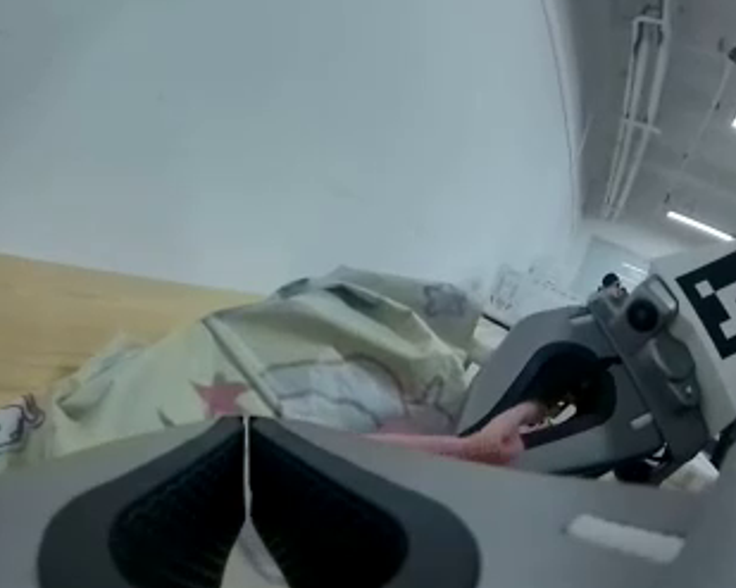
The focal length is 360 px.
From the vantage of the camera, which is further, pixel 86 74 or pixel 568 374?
pixel 86 74

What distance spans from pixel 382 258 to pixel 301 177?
402mm

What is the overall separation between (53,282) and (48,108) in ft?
0.661

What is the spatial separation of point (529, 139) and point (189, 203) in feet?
5.599

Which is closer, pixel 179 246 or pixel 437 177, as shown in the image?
pixel 179 246

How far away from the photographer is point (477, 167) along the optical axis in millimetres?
1243

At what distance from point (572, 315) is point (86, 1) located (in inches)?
20.53

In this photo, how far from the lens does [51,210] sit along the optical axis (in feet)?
0.988

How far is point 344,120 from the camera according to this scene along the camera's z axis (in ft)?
2.076

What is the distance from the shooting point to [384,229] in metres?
0.910

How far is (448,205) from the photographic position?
1.169m

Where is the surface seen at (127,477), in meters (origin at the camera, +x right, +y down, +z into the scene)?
(-0.049, 0.043, 0.064)

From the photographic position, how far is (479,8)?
87.2 centimetres

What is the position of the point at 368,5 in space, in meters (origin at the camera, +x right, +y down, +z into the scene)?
(0.035, -0.526, 0.557)

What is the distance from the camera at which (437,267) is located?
1303 millimetres

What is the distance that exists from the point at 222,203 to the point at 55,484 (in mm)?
508

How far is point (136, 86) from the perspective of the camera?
1.053 ft

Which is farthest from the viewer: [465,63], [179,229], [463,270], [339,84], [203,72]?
[463,270]

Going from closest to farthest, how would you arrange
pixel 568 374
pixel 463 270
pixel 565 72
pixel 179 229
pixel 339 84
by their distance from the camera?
1. pixel 568 374
2. pixel 179 229
3. pixel 339 84
4. pixel 463 270
5. pixel 565 72

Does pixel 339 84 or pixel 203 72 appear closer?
pixel 203 72

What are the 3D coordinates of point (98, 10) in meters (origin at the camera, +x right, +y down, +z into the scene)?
(-0.274, -0.313, 0.241)

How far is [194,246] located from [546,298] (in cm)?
142.4

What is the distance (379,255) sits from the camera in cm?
94.9
